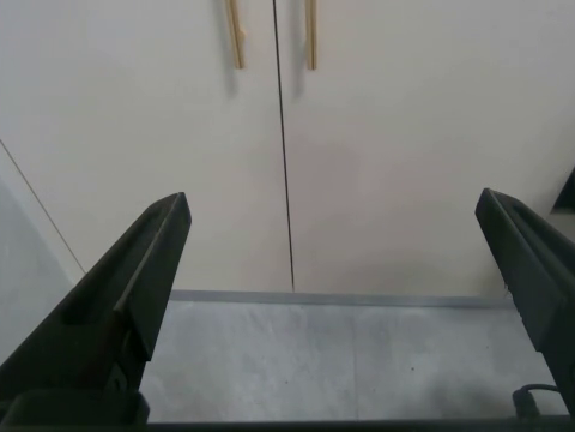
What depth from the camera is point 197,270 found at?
70.6 cm

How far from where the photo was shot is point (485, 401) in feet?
2.17

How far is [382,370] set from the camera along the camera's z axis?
0.72m

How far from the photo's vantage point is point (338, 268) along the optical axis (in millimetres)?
688

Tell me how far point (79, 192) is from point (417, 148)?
0.49m

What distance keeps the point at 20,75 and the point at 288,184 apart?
350mm

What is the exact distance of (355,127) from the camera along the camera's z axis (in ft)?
1.64

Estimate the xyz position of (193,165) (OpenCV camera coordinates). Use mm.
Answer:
(-130, -71, 552)

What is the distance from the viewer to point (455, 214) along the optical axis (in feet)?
1.93

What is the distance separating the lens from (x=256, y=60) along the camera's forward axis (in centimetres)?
44.8

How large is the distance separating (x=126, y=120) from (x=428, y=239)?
479 mm

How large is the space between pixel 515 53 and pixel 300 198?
0.33 meters

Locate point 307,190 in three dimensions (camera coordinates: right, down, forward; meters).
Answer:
(0.029, -0.038, 0.573)

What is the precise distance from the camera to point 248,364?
0.74 meters

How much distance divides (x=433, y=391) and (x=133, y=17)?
0.72 metres

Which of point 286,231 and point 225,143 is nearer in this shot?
point 225,143

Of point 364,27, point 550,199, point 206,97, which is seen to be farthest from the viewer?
point 550,199

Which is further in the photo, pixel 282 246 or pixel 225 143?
pixel 282 246

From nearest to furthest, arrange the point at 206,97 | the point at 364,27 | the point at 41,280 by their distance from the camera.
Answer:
the point at 364,27 < the point at 206,97 < the point at 41,280

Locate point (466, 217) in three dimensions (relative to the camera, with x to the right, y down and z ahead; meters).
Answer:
(0.277, 0.003, 0.593)

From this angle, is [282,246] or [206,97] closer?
[206,97]

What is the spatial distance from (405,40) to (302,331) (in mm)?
567

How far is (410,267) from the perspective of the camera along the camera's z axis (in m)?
0.68
